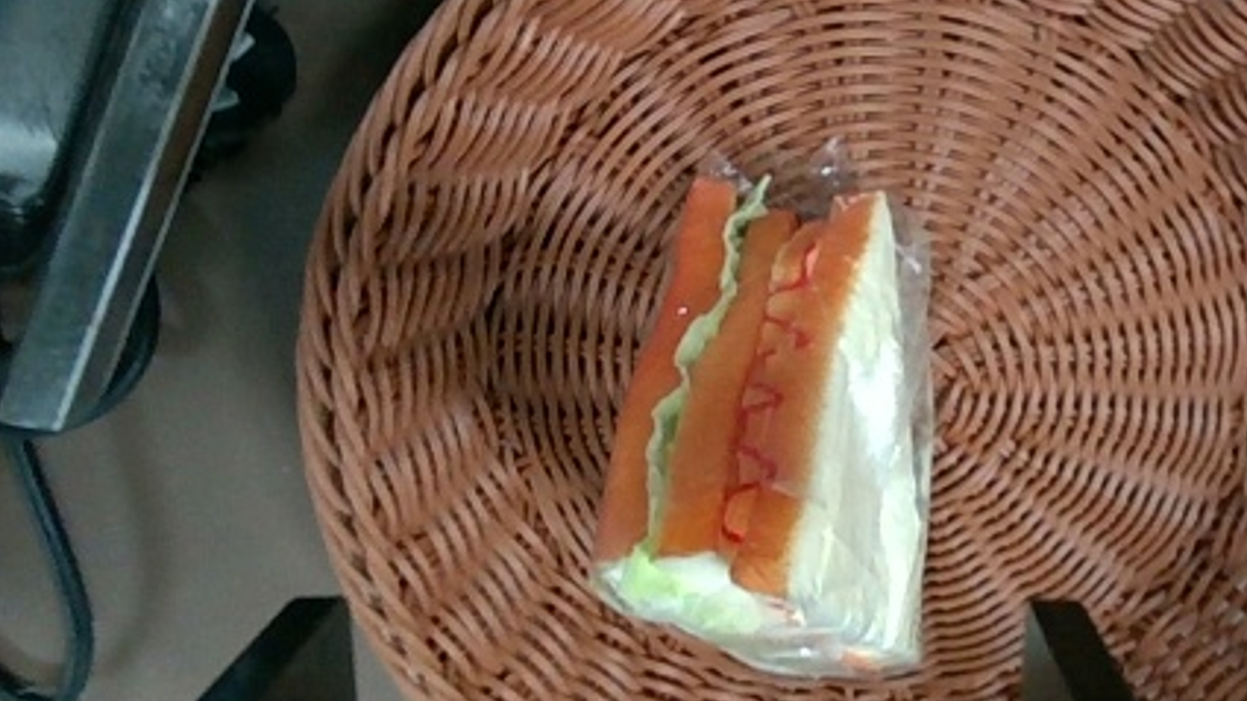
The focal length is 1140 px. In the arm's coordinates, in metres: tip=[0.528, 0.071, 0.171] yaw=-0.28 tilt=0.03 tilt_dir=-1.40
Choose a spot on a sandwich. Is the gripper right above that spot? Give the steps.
Sandwich: pixel (770, 429)
Spot straight below the gripper: (712, 484)
Gap right in the picture ≈ 0.011 m
Gap up in the picture ≈ 0.006 m
Picture right, in the arm's axes = (cos(yaw), sin(yaw)) = (cos(-0.28), sin(-0.28)) = (0.961, -0.276)
Picture up, in the arm's axes = (-sin(yaw), cos(yaw)) = (0.276, 0.961)
Move = gap right × picture right + gap up × picture up = 0.011 × (0.961, -0.276) + 0.006 × (0.276, 0.961) = (0.012, 0.003) m
Target = tip + move = (0.528, 0.071) + (0.012, 0.003) = (0.540, 0.074) m
Distance to move = √(0.012² + 0.003²) = 0.012 m
Lined up (within 0.02 m)? 0.012 < 0.02, so yes
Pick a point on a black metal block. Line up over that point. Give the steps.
Black metal block: pixel (13, 7)
Spot straight below the gripper: (712, 484)
Gap right in the picture ≈ -0.156 m
Gap up in the picture ≈ 0.091 m
Picture right, in the arm's axes = (cos(yaw), sin(yaw)) = (cos(-0.28), sin(-0.28)) = (0.961, -0.276)
Picture up, in the arm's axes = (-sin(yaw), cos(yaw)) = (0.276, 0.961)
Move = gap right × picture right + gap up × picture up = -0.156 × (0.961, -0.276) + 0.091 × (0.276, 0.961) = (-0.125, 0.131) m
Target = tip + move = (0.528, 0.071) + (-0.125, 0.131) = (0.403, 0.202) m
Distance to move = √((-0.125)² + 0.131²) = 0.181 m
Lined up before moving (within 0.02 m)? 0.181 ≥ 0.02, so no
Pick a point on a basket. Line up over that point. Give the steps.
Basket: pixel (1216, 300)
Spot straight below the gripper: (712, 484)
Gap right in the picture ≈ 0.136 m
Gap up in the picture ≈ 0.008 m
Picture right, in the arm's axes = (cos(yaw), sin(yaw)) = (cos(-0.28), sin(-0.28)) = (0.961, -0.276)
Picture up, in the arm's axes = (-sin(yaw), cos(yaw)) = (0.276, 0.961)
Move = gap right × picture right + gap up × picture up = 0.136 × (0.961, -0.276) + 0.008 × (0.276, 0.961) = (0.133, -0.030) m
Target = tip + move = (0.528, 0.071) + (0.133, -0.030) = (0.661, 0.041) m
Distance to move = √(0.133² + (-0.030)²) = 0.136 m
Lined up before moving (within 0.02 m)? 0.136 ≥ 0.02, so no
